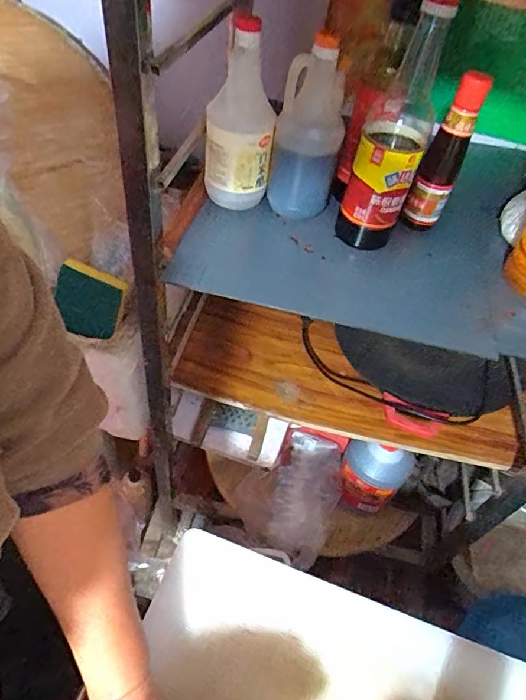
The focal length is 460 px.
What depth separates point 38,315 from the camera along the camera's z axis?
0.285 metres

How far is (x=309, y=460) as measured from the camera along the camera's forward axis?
3.432 feet

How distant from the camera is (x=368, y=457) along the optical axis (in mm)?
918

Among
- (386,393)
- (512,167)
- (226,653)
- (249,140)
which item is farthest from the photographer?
(512,167)

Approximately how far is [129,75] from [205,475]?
84.3 centimetres

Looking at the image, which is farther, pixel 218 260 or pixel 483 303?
pixel 218 260

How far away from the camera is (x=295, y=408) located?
2.782 ft

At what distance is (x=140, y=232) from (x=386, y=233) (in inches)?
13.84

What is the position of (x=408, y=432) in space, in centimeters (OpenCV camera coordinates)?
(25.9, 14.7, 81.4)

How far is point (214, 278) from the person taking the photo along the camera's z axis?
28.09 inches

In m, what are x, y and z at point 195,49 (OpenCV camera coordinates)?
(-0.122, -0.547, 0.829)

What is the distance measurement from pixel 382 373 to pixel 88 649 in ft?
2.328

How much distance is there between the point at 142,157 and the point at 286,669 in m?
0.532

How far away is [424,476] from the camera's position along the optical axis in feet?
3.270

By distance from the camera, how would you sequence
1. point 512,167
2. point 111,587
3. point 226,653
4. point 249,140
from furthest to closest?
point 512,167, point 249,140, point 226,653, point 111,587

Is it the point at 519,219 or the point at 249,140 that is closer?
the point at 249,140

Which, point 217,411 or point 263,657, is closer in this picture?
point 263,657

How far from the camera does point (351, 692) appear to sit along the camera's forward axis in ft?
1.483

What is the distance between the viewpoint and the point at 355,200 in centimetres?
56.7

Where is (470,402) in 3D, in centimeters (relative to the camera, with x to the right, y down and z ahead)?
(38.2, 9.7, 84.0)

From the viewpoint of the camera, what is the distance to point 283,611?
0.493 m

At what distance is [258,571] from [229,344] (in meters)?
0.489

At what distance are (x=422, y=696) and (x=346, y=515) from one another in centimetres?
60.3
